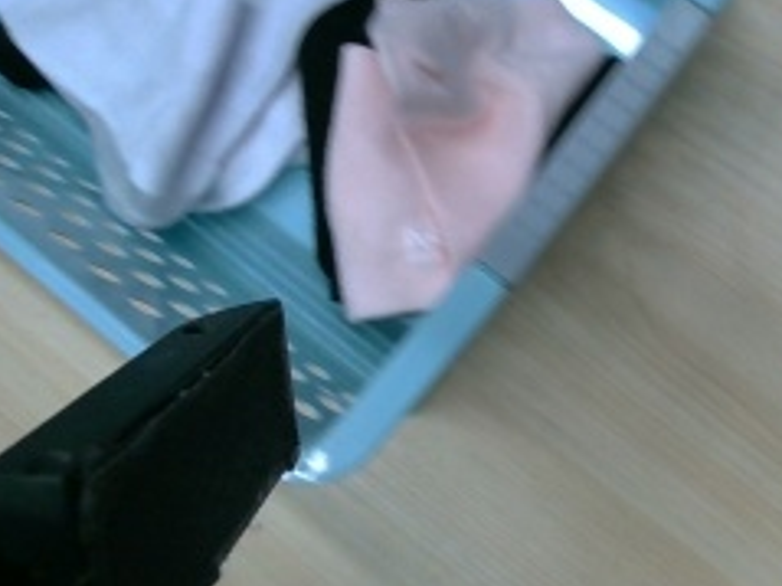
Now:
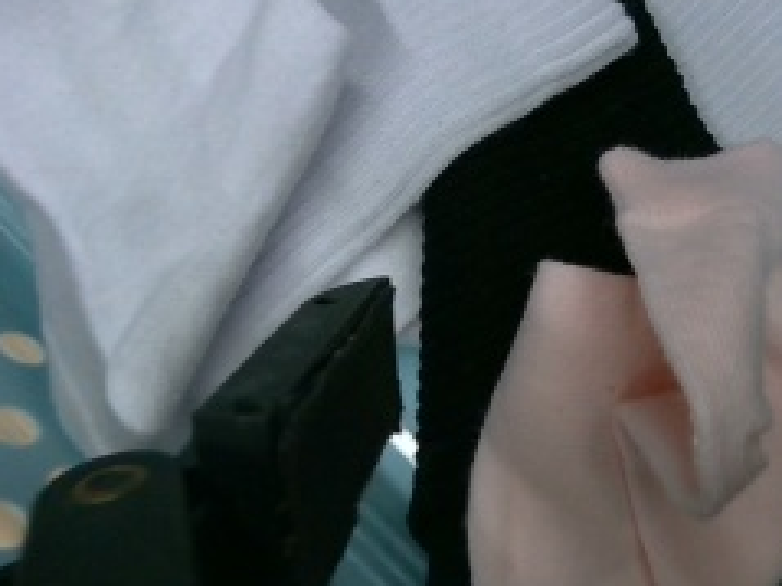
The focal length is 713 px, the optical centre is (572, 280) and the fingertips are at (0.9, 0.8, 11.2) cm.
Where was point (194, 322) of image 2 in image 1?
[175, 130]
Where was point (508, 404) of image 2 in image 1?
[337, 128]
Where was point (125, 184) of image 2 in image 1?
[135, 81]
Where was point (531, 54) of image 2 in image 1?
out of view
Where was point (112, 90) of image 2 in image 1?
[127, 37]
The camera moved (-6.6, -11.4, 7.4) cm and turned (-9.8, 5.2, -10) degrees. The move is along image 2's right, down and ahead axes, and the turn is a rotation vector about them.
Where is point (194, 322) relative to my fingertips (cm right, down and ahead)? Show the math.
Match in image 1: (175, 130)
Lens distortion: small
With the camera's turn undone = (175, 130) rotated by (9.8, -5.2, 10) degrees = (104, -99)
Shift in y = -99 - 322 = -421 px
Pixels from centre = -99 - 280 = -379 px
Depth = (focal length × move down - pixels from centre × move ahead) / shift = (713 × (-11.4) - (-379) × 7.4) / (-421) = (-8128.2 - (-2804.6)) / (-421) = -5323.6 / (-421) = 12.6 cm
Right of the camera = (x - centre x) × depth / focal length = (194 - 572) × 12.6 / 713 = -6.7 cm
Down from the camera = (y - centre y) × depth / focal length = (322 - 280) × 12.6 / 713 = 0.7 cm
Offset = (right, down, depth) - fingertips = (-6.7, 0.7, 12.6) - (0.9, 0.8, 11.2) = (-7.6, -0.1, 1.4) cm
If I closed now, would that point be between the fingertips? no
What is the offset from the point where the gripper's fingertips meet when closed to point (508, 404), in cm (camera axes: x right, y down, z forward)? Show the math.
Match in image 1: (337, 128)
Lens distortion: small
With the camera's turn undone = (337, 128) rotated by (9.8, -5.2, 10) degrees = (291, -62)
Shift in y = -62 - 404 = -466 px
Pixels from centre = -62 - 280 = -342 px
Depth = (focal length × move down - pixels from centre × move ahead) / shift = (713 × (-11.4) - (-342) × 7.4) / (-466) = (-8128.2 - (-2530.8)) / (-466) = -5597.4 / (-466) = 12.0 cm
Right of the camera = (x - centre x) × depth / focal length = (508 - 572) × 12.0 / 713 = -1.1 cm
Down from the camera = (y - centre y) × depth / focal length = (404 - 280) × 12.0 / 713 = 2.1 cm
Offset = (right, down, depth) - fingertips = (-1.1, 2.1, 12.0) - (0.9, 0.8, 11.2) = (-2.0, 1.3, 0.8) cm
If I closed now, would that point be between the fingertips? maybe
